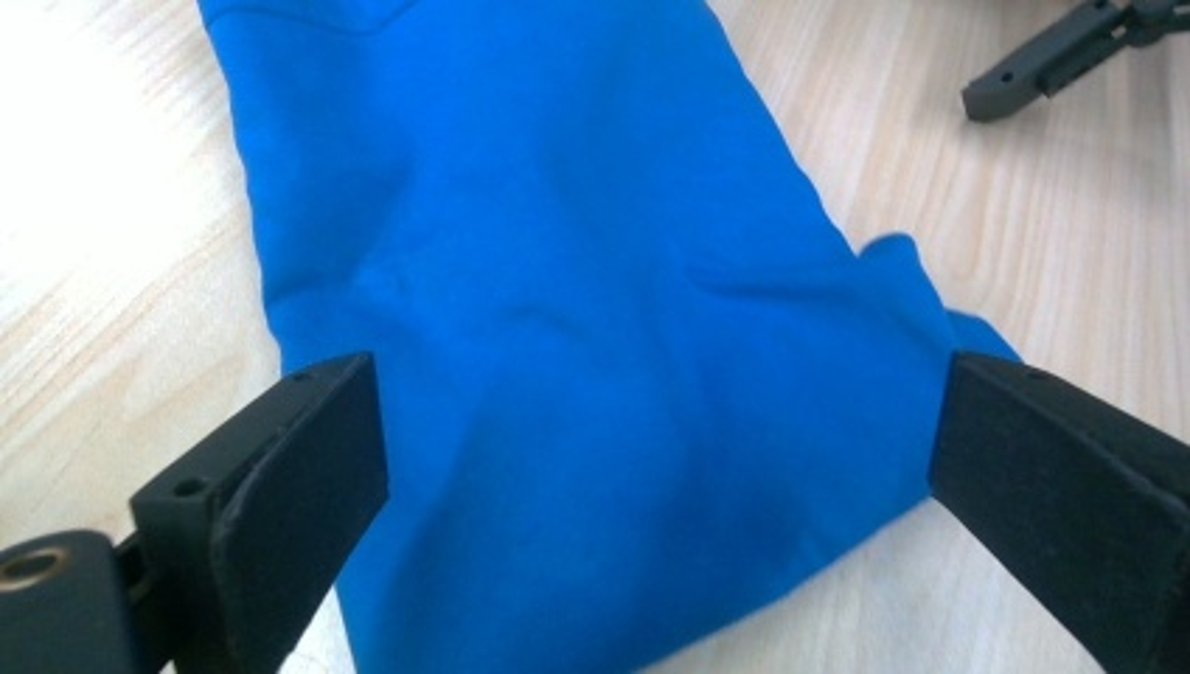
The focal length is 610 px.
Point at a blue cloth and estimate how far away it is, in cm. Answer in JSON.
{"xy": [590, 321], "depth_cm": 13.7}
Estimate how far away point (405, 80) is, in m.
0.171
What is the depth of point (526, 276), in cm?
14.3
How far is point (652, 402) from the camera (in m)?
0.129
